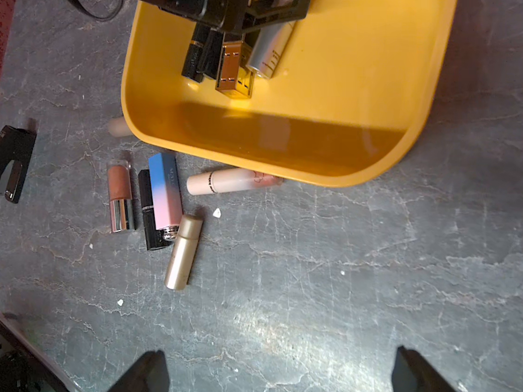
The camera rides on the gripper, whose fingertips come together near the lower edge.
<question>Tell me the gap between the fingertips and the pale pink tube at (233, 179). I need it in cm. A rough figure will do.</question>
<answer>19</answer>
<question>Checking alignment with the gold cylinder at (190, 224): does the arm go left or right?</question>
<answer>left</answer>
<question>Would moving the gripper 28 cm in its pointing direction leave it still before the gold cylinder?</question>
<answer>no</answer>
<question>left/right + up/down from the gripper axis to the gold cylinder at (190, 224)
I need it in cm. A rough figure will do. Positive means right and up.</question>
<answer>-8, -7</answer>
